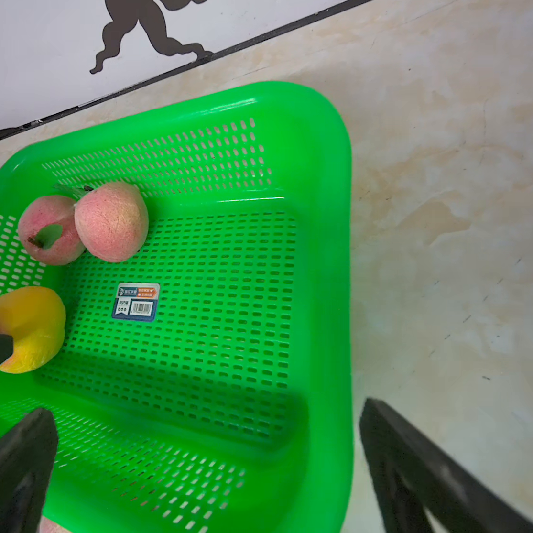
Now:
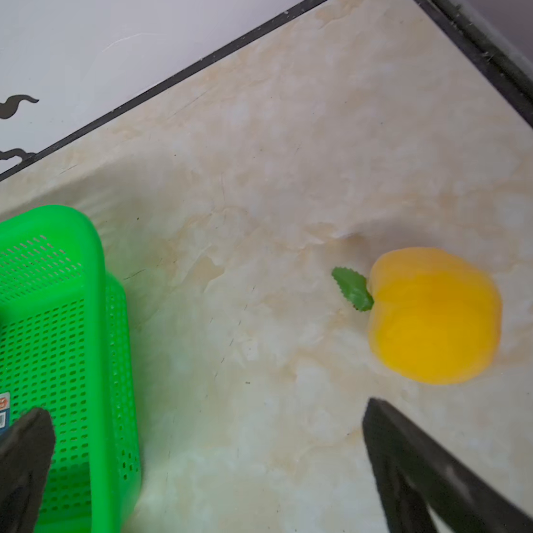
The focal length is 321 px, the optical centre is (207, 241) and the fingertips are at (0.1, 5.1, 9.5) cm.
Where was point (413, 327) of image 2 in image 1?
out of view
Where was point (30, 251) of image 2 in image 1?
[228, 138]
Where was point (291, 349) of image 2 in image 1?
out of view
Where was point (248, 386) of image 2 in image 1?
[486, 382]
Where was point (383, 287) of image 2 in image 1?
out of view
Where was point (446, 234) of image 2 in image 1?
out of view
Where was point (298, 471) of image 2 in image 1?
out of view
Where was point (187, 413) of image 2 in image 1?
[379, 382]
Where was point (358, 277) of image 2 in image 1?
out of view
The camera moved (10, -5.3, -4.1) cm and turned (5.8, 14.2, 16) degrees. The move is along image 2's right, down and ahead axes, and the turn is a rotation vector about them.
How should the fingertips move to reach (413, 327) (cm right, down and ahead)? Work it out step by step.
Match in image 1: out of view, so can't triangulate
Estimated depth ≈ 18.2 cm
Right of the camera ≈ 11.7 cm
Down from the camera ≈ 4.6 cm
Offset = (right, down, depth) - fingertips = (11.7, 4.6, 18.2) - (0.1, 5.1, 9.5) = (11.6, -0.5, 8.7) cm
Would closing now pinch that exact spot? no
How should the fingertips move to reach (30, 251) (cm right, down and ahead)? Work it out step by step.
Match in image 1: (228, 138)
Lens distortion: small
Corrected for the turn = (228, 138) rotated by (-5.8, -14.2, -16) degrees = (124, 180)
Disparity in x = 124 - 30 = 94 px
Pixels from centre = 124 - 207 = -83 px
Depth = (focal length · move right - pixels from centre · move ahead) / disparity = (321 · 10 - (-83) · (-4.1)) / 94 = (3210 - 340.3) / 94 = 2869.7 / 94 = 30.5 cm
Right of the camera = (x - centre x) · depth / focal length = (30 - 207) · 30.5 / 321 = -16.8 cm
Down from the camera = (y - centre y) · depth / focal length = (251 - 241) · 30.5 / 321 = 1.0 cm
Offset = (right, down, depth) - fingertips = (-16.8, 1.0, 30.5) - (0.1, 5.1, 9.5) = (-16.9, -4.1, 21.0) cm
Would closing now pinch that exact spot? no
